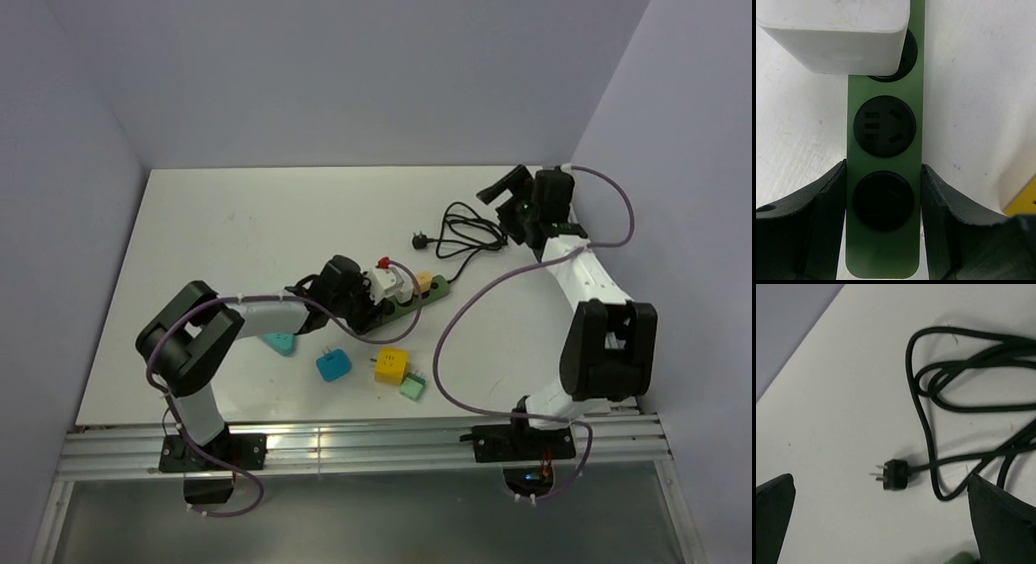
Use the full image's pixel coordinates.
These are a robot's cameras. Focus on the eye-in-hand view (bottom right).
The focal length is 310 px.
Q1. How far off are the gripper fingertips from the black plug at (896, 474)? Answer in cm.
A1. 19.1 centimeters.

